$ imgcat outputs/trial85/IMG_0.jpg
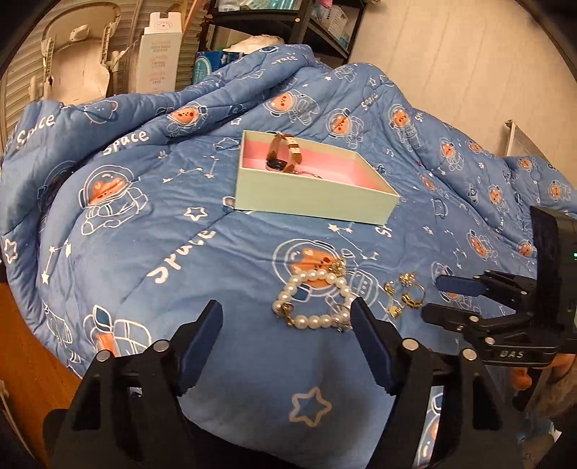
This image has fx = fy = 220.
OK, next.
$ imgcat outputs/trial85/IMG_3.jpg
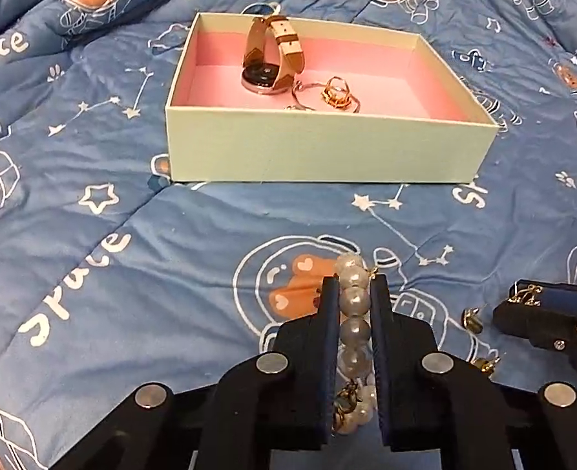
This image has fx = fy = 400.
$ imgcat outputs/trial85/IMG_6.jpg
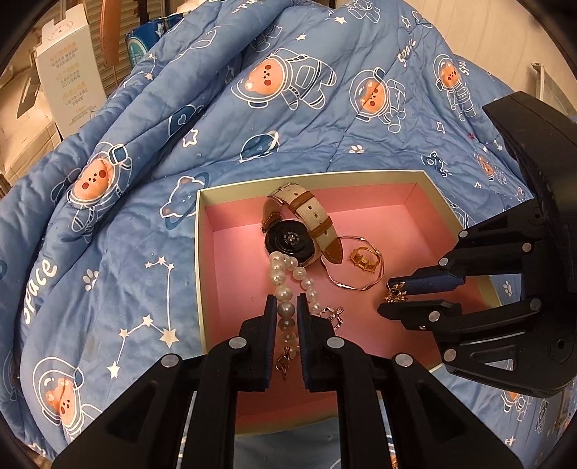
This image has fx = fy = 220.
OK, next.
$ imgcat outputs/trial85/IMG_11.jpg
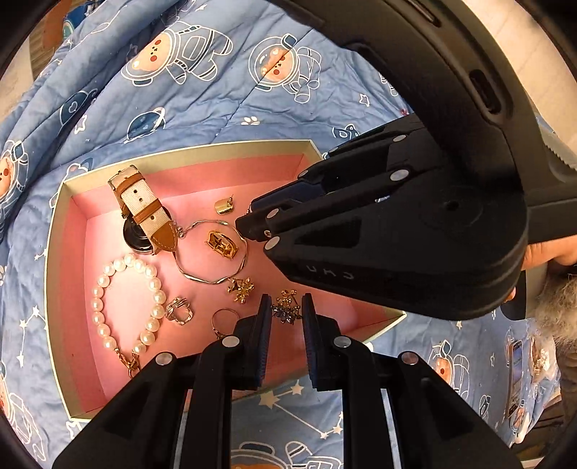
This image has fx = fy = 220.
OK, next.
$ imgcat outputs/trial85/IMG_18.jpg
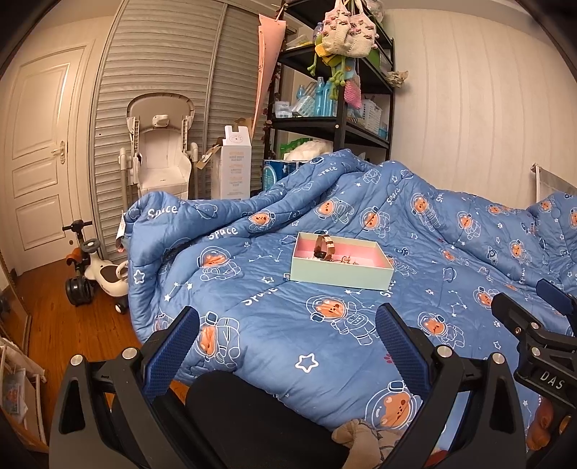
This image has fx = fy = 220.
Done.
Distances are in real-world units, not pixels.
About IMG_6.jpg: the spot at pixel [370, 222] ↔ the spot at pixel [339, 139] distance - 4.9 inches
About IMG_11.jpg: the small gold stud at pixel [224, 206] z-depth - 6.6 inches
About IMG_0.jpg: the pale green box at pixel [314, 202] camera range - 9.5 inches
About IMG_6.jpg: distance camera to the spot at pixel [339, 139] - 10.1 inches
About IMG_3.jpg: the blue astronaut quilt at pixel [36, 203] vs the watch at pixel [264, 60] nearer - the blue astronaut quilt
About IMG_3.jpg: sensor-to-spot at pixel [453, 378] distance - 2.9 inches
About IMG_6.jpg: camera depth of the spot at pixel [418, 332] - 5.5 inches
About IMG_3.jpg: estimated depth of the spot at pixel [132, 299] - 6.5 inches
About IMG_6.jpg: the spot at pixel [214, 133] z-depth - 8.1 inches
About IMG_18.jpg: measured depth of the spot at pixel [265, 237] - 22.8 inches
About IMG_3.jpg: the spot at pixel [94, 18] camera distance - 11.3 inches
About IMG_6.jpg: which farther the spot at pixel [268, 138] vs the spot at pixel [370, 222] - the spot at pixel [268, 138]
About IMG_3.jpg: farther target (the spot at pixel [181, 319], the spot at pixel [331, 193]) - the spot at pixel [331, 193]
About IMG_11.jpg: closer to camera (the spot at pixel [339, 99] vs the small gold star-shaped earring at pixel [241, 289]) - the small gold star-shaped earring at pixel [241, 289]
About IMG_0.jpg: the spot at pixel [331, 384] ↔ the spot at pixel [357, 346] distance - 1.5 inches
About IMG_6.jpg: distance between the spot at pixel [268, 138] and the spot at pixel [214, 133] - 2.5 inches
